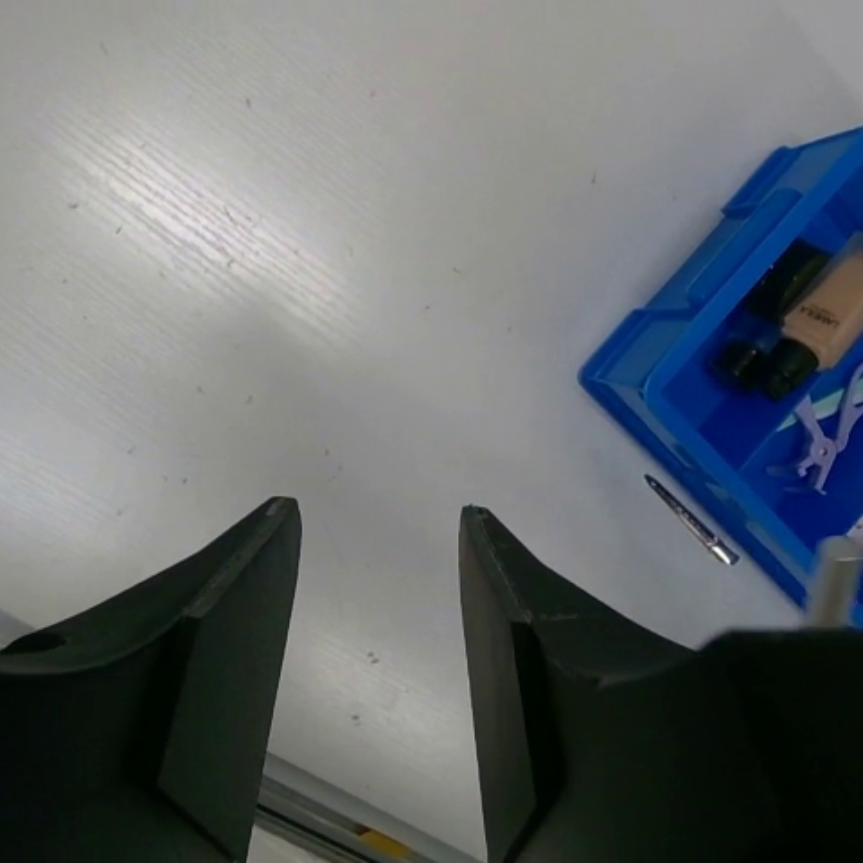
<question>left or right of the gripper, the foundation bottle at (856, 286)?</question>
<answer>Right</answer>
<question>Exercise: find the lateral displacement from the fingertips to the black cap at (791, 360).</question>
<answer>21.0 cm right</answer>
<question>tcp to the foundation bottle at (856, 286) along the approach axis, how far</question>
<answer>21.4 cm</answer>
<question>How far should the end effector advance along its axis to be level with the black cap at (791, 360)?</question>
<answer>18.7 cm</answer>
